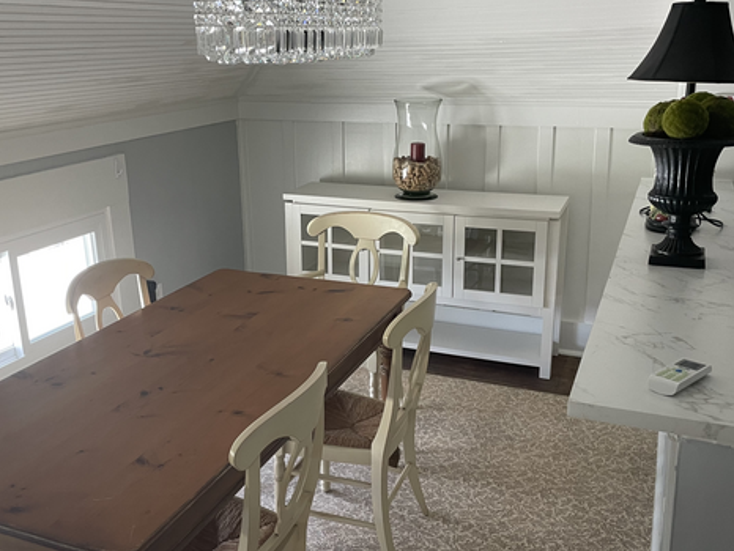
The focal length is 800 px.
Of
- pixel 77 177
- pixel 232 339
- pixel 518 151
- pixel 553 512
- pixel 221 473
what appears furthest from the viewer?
pixel 518 151

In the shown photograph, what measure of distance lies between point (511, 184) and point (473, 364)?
908mm

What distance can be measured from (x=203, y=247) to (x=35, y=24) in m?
2.05

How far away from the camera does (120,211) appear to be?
3.57 m

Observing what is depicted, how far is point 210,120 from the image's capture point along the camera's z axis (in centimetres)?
416

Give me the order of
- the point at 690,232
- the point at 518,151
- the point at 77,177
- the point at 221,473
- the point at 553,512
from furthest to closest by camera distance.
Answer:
the point at 518,151
the point at 77,177
the point at 553,512
the point at 690,232
the point at 221,473

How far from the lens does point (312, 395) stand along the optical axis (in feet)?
5.59

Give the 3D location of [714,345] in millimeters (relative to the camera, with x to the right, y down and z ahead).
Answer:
(624, 126, 1489)

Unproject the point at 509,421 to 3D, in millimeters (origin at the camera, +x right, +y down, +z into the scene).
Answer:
(595, 611, 3407)

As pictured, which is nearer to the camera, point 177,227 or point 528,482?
point 528,482

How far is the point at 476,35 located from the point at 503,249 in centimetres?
96

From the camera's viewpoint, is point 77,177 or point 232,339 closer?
point 232,339

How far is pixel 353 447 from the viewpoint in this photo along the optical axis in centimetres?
240

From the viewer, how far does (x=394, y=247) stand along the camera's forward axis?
13.0ft

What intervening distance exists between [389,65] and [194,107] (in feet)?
3.37

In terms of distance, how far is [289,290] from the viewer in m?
2.79

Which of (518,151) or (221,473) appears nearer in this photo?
(221,473)

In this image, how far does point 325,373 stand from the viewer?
1.76 metres

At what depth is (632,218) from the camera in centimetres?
250

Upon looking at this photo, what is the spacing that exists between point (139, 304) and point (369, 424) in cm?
171

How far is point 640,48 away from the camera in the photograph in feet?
10.9

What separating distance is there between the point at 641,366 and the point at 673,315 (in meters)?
0.29

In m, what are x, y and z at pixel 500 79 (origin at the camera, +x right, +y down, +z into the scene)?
(0.61, -0.91, 3.74)
